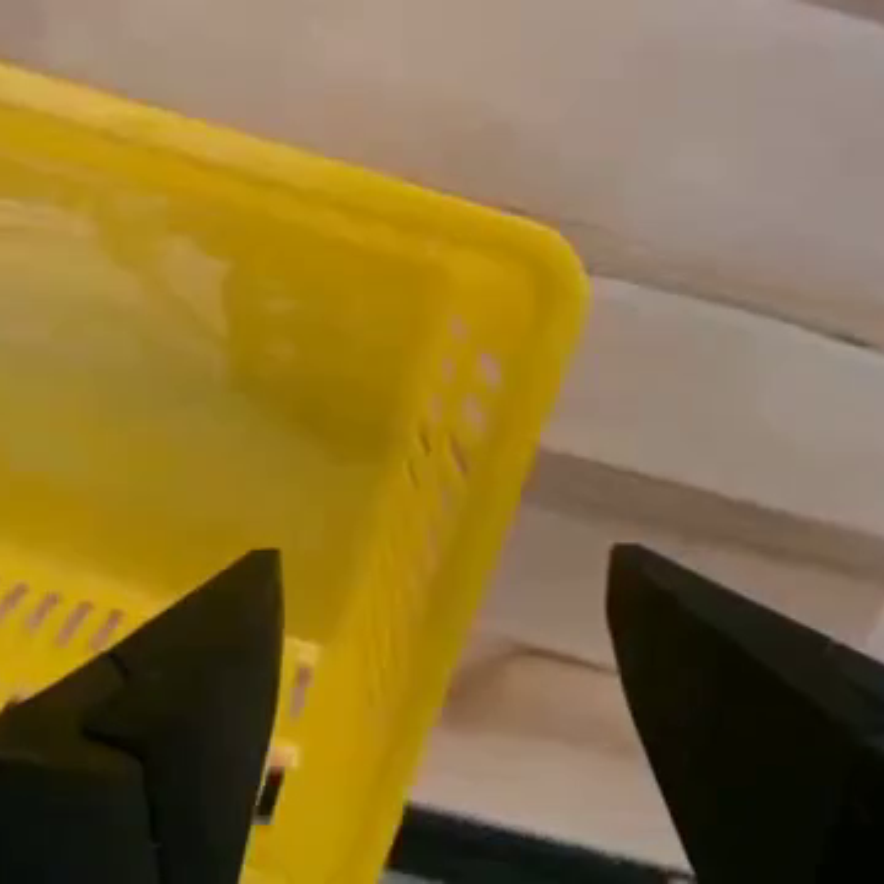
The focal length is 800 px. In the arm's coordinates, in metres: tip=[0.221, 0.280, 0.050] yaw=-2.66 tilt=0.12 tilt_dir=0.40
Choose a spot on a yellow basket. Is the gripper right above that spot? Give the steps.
Yellow basket: pixel (45, 443)
Where the gripper would land: (470, 428)
Gap right in the image: about -0.094 m
Gap up in the image: about -0.004 m
Image right, in the arm's axes = (cos(yaw), sin(yaw)) = (cos(-2.66), sin(-2.66)) = (-0.886, -0.463)
Image up, in the arm's axes = (-sin(yaw), cos(yaw)) = (0.463, -0.886)
Move = gap right * image right + gap up * image up = -0.094 * (-0.886, -0.463) + (-0.004) * (0.463, -0.886) = (0.081, 0.047) m
Goal = tip + move = (0.221, 0.280) + (0.081, 0.047) = (0.302, 0.327) m
Distance to move = sqrt(0.081^2 + 0.047^2) = 0.094 m
Lined up (within 0.02 m)? 0.094 >= 0.02, so no
